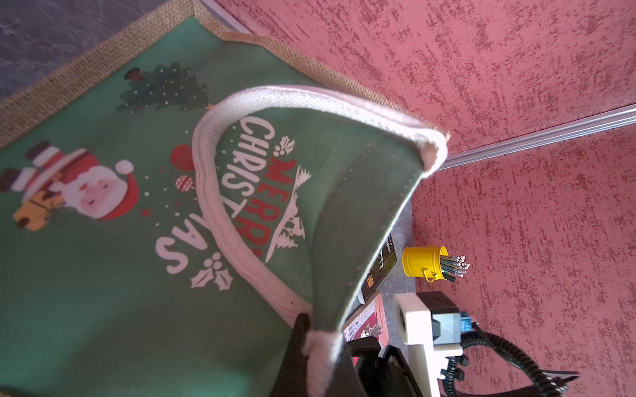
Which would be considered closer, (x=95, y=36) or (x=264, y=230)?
(x=264, y=230)

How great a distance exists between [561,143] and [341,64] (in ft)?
2.251

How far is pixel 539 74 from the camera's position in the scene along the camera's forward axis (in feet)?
1.583

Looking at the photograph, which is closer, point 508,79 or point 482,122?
point 508,79

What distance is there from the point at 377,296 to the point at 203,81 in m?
0.576

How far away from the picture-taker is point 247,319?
0.113 metres

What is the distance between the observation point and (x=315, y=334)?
0.074 metres

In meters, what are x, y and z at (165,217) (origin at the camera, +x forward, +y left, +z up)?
(0.129, 0.087, -0.011)

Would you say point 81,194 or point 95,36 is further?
point 95,36

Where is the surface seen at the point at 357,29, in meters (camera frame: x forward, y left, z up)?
(0.428, -0.081, 0.301)

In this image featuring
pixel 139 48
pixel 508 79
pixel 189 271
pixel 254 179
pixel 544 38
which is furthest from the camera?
pixel 508 79

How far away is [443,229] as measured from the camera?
0.811 meters

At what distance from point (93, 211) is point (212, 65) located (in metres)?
0.129

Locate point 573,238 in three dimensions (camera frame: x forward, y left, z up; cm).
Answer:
(58.9, -68.3, -10.3)

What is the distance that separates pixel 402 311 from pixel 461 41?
0.488m

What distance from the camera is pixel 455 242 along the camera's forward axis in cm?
77.4

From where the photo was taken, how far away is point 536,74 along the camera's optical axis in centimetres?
48.3

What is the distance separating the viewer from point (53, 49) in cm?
23.9

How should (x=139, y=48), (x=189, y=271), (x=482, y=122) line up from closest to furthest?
(x=189, y=271) → (x=139, y=48) → (x=482, y=122)

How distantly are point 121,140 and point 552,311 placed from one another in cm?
91.9

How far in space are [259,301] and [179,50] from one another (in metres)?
0.198

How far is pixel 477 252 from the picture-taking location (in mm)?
725

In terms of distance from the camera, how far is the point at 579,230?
1.921 feet
